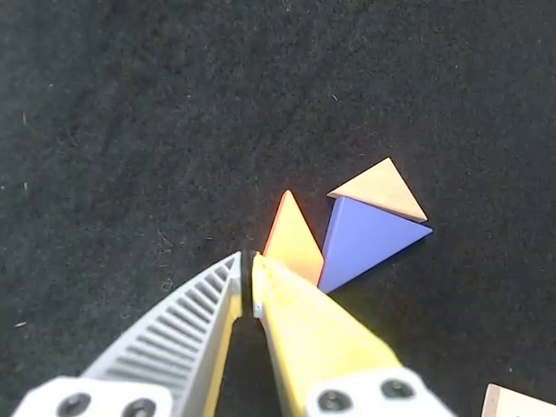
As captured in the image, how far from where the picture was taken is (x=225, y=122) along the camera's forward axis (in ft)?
0.589

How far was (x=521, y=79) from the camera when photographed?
223mm

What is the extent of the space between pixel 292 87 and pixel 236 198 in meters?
0.062

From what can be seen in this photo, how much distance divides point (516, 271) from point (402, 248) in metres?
0.063

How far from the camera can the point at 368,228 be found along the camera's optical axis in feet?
0.581

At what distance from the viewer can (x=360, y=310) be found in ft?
0.578

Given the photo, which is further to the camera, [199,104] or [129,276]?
[199,104]

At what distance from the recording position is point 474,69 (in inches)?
8.54

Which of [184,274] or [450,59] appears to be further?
[450,59]

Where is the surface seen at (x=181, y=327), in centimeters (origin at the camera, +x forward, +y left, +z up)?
(9.5, 2.1, -3.0)

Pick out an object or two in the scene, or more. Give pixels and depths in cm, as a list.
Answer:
- blue-violet triangle [365,241]: 17.5 cm
- tan triangle [380,192]: 18.2 cm
- orange triangle [293,239]: 16.9 cm

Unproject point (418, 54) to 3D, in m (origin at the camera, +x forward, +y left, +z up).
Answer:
(0.211, -0.079, 0.079)

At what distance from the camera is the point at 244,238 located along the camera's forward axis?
0.560 ft

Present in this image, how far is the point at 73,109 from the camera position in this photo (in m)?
0.166

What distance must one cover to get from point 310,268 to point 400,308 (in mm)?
49

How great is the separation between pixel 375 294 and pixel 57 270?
0.436 ft

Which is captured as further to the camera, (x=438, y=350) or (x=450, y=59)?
(x=450, y=59)

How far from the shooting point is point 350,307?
0.576 feet
